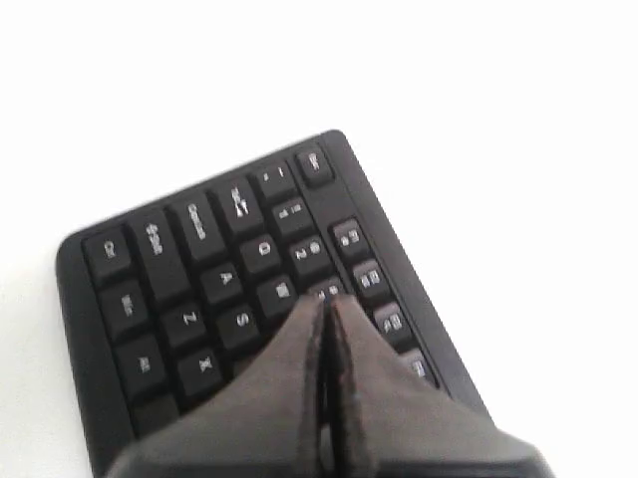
How far does pixel x=25, y=235 lie from the point of view of this shot?
Its depth is about 228 mm.
Which has the larger depth value, pixel x=437, y=311 or pixel x=77, y=195?
Pixel x=77, y=195 is deeper.
Please tell me the depth of pixel x=246, y=79 as seen from the camera.
About 259 mm.
Report the depth value at pixel x=61, y=380.
Approximately 207 mm.
Find the depth of pixel x=539, y=418.
Depth: 206 mm.
How far away does pixel x=30, y=416 sit from the point where this was shot?
The depth is 202 mm.
Estimate the real-world distance between pixel x=246, y=79 and pixel x=77, y=195.
Looks like 102 mm.
